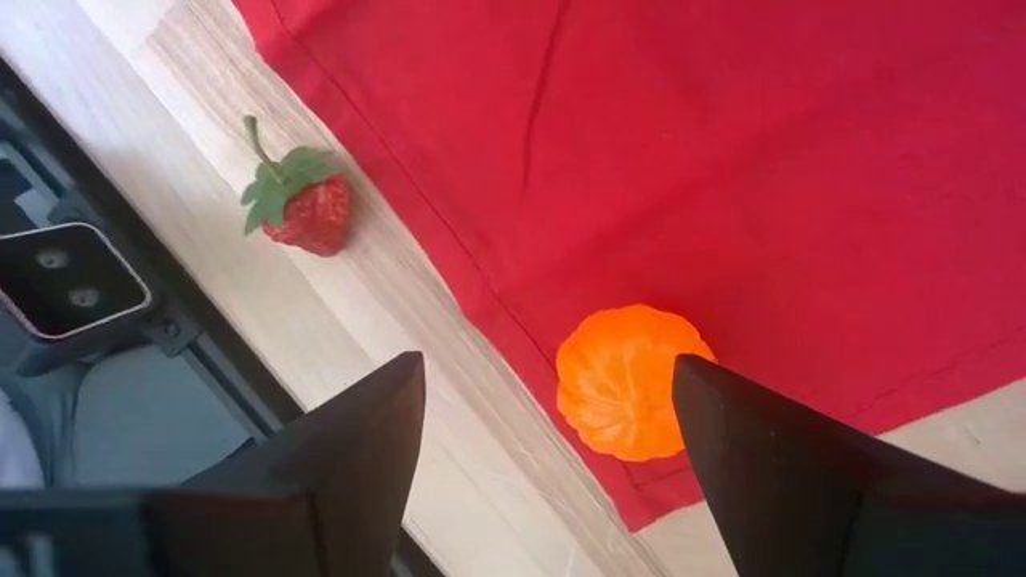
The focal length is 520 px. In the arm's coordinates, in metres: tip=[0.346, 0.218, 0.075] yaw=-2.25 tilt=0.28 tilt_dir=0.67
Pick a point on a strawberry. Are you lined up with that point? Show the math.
Strawberry: pixel (306, 210)
Going straight down, the gripper lands at: (603, 274)
Offset right in the image ≈ -0.098 m
Offset up in the image ≈ 0.023 m
Image right, in the arm's axes = (cos(yaw), sin(yaw)) = (cos(-2.25), sin(-2.25)) = (-0.628, -0.778)
Image up, in the arm's axes = (-sin(yaw), cos(yaw)) = (0.778, -0.628)
Move = offset right * image right + offset up * image up = -0.098 * (-0.628, -0.778) + 0.023 * (0.778, -0.628) = (0.079, 0.062) m
Target = tip + move = (0.346, 0.218) + (0.079, 0.062) = (0.425, 0.280) m
Length of the move = sqrt(0.079^2 + 0.062^2) = 0.100 m
Lined up (within 0.02 m)? 0.100 >= 0.02, so no
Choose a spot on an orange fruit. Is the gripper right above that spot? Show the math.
Orange fruit: pixel (629, 382)
Going straight down, the gripper lands at: (603, 274)
Offset right in the image ≈ 0.012 m
Offset up in the image ≈ -0.023 m
Image right, in the arm's axes = (cos(yaw), sin(yaw)) = (cos(-2.25), sin(-2.25)) = (-0.628, -0.778)
Image up, in the arm's axes = (-sin(yaw), cos(yaw)) = (0.778, -0.628)
Move = offset right * image right + offset up * image up = 0.012 * (-0.628, -0.778) + (-0.023) * (0.778, -0.628) = (-0.025, 0.005) m
Target = tip + move = (0.346, 0.218) + (-0.025, 0.005) = (0.321, 0.223) m
Length of the move = sqrt((-0.025)^2 + 0.005^2) = 0.025 m
Lined up (within 0.02 m)? 0.025 >= 0.02, so no
